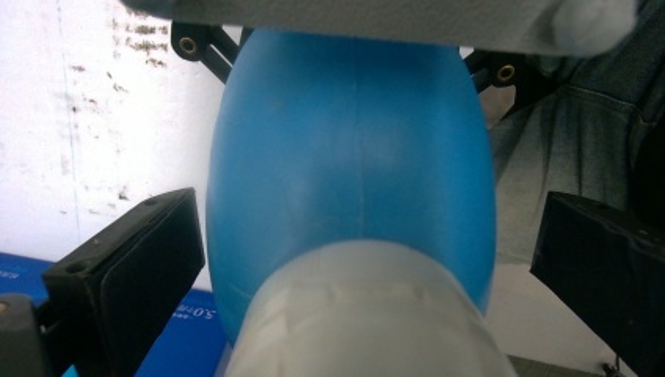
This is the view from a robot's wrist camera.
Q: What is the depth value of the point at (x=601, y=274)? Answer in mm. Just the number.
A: 71
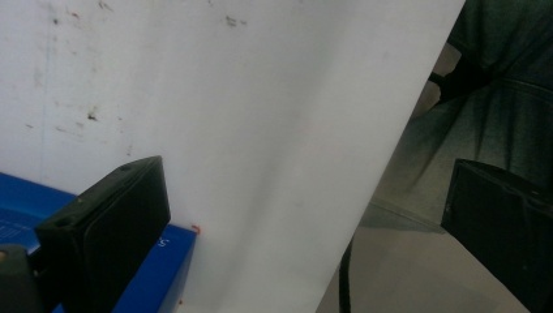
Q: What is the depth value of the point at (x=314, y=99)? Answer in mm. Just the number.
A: 234
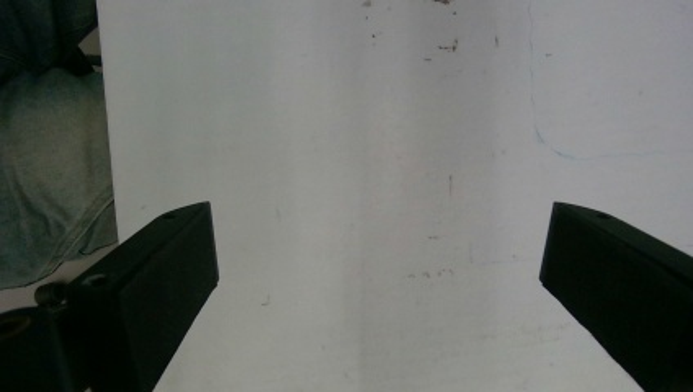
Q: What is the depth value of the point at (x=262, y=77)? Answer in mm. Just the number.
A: 246
